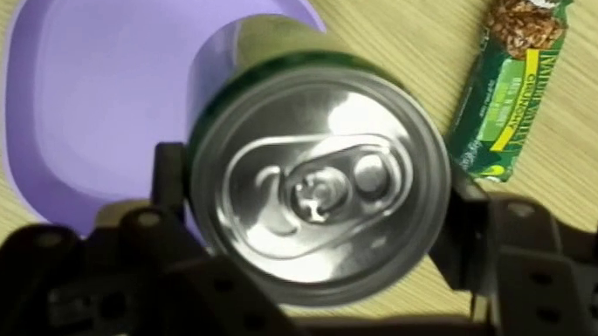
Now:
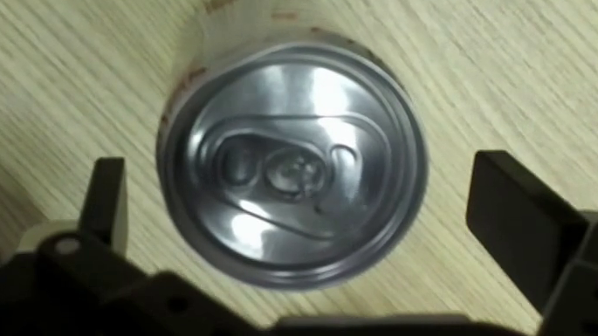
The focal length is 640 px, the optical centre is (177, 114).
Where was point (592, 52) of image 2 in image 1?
out of view
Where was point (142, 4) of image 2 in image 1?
out of view
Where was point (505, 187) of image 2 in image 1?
on the gripper
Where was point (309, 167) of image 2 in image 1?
moved
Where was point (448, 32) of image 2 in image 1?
out of view
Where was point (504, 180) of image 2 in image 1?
on the gripper
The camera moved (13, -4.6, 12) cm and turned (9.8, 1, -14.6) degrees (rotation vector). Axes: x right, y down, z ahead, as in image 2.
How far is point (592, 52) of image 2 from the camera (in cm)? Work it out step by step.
In image 1: out of view, so can't triangulate
Estimated depth ≈ 22.3 cm
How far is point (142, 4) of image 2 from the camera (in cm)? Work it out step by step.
In image 1: out of view, so can't triangulate
Estimated depth ≈ 22.6 cm
